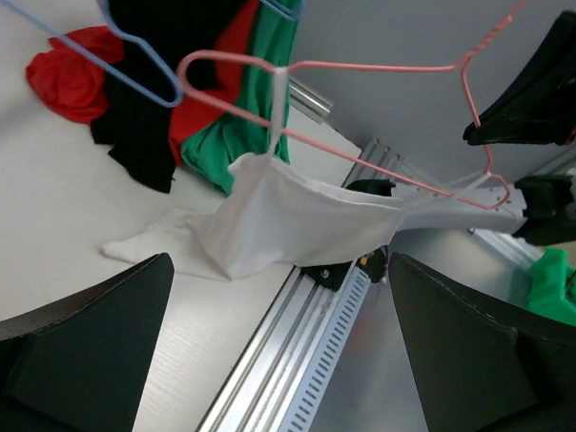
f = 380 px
Q: depth of point (x=331, y=332)
Answer in a sentence.
A: It's about 58.4 cm away.
Q: For this image, determine the depth of point (x=365, y=320). Tell me briefly.
A: Depth: 61.9 cm.
Q: Which of these two is further from the camera: point (x=230, y=265), point (x=137, y=272)? Answer in a sentence.
A: Point (x=230, y=265) is more distant.
